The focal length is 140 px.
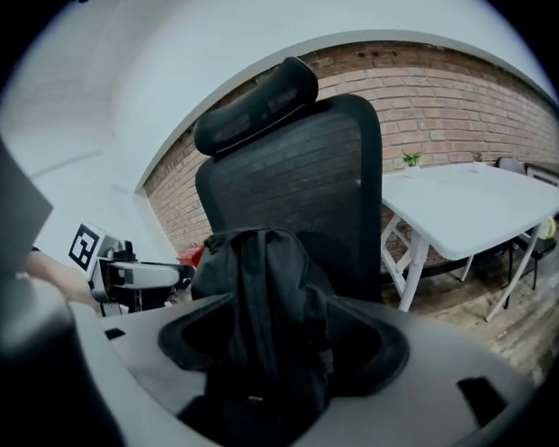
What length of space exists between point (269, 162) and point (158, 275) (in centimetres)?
30.3

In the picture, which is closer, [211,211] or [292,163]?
[292,163]

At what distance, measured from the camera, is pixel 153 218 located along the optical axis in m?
1.283

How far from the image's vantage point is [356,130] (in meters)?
0.210

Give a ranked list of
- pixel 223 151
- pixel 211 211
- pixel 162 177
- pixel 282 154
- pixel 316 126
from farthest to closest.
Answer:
pixel 162 177
pixel 211 211
pixel 223 151
pixel 282 154
pixel 316 126

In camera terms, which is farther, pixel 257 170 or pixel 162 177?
pixel 162 177

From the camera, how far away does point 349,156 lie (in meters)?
0.230

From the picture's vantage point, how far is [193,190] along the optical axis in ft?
3.159

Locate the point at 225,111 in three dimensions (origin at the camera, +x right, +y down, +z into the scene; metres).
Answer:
(-0.150, -0.313, 0.301)

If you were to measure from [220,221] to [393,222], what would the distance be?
61.1 cm

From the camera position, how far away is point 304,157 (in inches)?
10.64

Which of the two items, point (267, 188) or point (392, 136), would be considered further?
point (392, 136)

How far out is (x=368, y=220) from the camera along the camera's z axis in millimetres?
239

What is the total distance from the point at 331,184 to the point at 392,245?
621 mm

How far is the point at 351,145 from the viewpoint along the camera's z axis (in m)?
0.223

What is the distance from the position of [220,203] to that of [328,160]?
31.3cm

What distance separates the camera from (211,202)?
1.314 feet

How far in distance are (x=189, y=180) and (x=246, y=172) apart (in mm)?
890

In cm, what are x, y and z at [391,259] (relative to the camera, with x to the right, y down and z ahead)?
(39.2, 12.6, 39.1)

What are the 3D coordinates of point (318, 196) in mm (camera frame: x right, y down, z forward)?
(81, -57, 277)

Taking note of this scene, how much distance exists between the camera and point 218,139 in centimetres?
32.6

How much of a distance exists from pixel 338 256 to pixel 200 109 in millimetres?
994

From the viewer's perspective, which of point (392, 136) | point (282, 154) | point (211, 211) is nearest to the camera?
point (282, 154)
